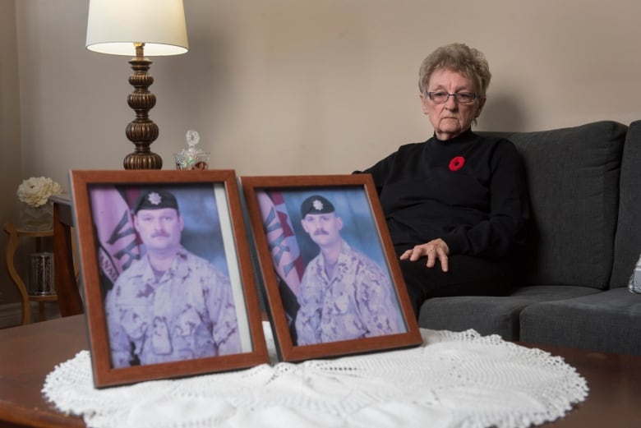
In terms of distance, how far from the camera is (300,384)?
0.90 metres

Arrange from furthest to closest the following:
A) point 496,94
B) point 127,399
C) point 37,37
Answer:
1. point 37,37
2. point 496,94
3. point 127,399

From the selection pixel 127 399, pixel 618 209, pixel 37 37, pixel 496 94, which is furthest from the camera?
pixel 37 37

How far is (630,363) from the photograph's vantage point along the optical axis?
3.51 feet

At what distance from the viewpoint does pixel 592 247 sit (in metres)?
2.16

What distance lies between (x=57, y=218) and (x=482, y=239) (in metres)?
1.57

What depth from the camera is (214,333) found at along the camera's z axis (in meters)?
0.95

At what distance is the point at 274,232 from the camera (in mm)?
1036

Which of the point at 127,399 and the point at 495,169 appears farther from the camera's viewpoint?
the point at 495,169

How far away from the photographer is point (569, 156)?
7.33ft

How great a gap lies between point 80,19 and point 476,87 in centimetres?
237

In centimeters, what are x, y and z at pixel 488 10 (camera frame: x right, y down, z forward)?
(58, -71, 264)

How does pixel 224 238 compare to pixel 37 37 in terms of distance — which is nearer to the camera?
pixel 224 238

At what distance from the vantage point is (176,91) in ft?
11.7

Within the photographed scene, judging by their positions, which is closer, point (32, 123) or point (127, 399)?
point (127, 399)

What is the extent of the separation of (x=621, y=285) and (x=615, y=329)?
22.4 inches

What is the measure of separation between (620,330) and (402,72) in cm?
152

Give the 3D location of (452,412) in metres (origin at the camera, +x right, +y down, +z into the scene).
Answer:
(0.14, 0.21, 0.82)

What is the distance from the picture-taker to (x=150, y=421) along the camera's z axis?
2.60 ft

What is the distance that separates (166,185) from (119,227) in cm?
9

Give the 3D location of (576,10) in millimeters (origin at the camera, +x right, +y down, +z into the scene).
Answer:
(834, -664, 2473)

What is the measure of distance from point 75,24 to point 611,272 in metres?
2.97

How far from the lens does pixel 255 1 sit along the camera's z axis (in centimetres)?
324
